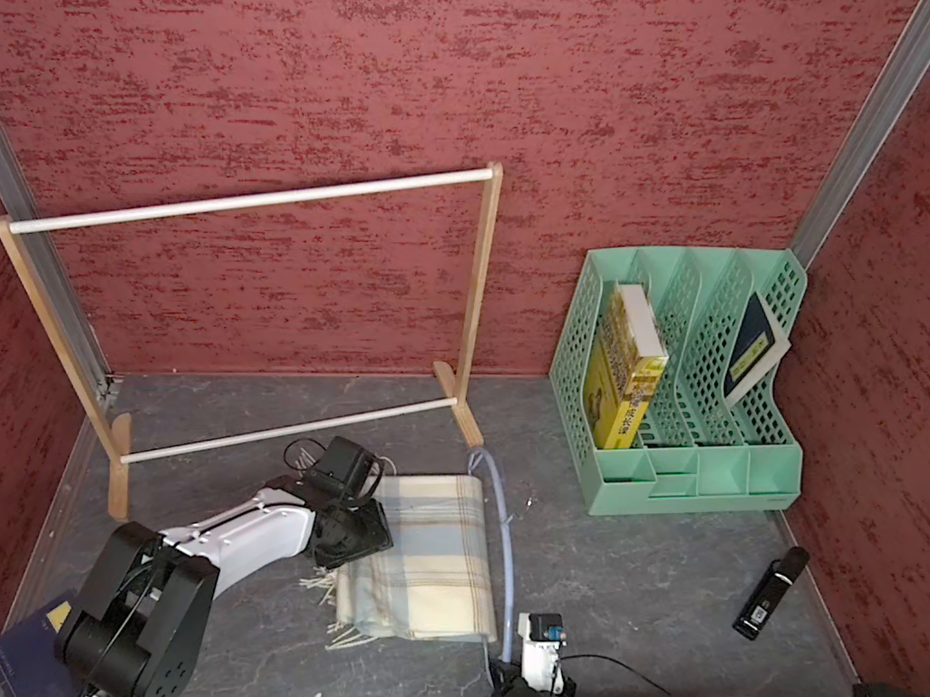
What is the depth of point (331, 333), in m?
1.195
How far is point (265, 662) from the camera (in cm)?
89.3
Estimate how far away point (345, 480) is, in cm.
77.5
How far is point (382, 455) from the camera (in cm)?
111.4
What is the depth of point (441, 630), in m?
0.891
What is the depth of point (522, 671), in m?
0.756
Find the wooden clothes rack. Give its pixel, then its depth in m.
(123, 459), 1.082 m
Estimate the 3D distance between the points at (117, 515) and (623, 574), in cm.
78.4
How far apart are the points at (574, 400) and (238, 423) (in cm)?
58.7
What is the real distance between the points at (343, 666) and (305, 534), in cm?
30.5
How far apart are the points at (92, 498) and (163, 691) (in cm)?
64.4
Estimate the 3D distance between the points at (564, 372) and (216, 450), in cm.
62.3
